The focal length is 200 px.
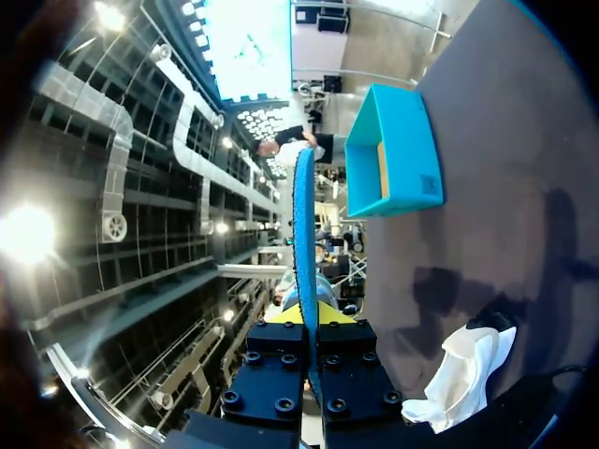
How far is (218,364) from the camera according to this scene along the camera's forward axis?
4600mm

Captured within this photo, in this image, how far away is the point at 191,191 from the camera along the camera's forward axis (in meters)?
4.597

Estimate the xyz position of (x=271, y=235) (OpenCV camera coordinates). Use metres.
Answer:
(-1.471, 0.188, 7.015)

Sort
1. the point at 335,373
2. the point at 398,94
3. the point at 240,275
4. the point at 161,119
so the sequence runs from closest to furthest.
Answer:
1. the point at 335,373
2. the point at 398,94
3. the point at 161,119
4. the point at 240,275

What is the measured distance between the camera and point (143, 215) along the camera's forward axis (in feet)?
9.968

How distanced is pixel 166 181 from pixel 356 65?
4868 millimetres

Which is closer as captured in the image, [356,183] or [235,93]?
[356,183]

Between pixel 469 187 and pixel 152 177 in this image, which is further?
pixel 152 177

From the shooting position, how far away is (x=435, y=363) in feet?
1.051

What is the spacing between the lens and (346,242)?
3462 mm

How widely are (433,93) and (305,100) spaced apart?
6785 mm

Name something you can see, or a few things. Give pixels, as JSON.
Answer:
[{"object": "blue-edged insole", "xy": [303, 224]}]

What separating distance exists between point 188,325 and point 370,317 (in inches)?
205.89

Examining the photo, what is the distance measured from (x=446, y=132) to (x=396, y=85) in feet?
7.339

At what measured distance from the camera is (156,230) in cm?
348.2

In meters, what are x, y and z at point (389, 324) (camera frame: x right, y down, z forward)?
(0.281, 0.344, 0.623)

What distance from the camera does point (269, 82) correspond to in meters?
1.274

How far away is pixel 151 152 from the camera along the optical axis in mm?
2898
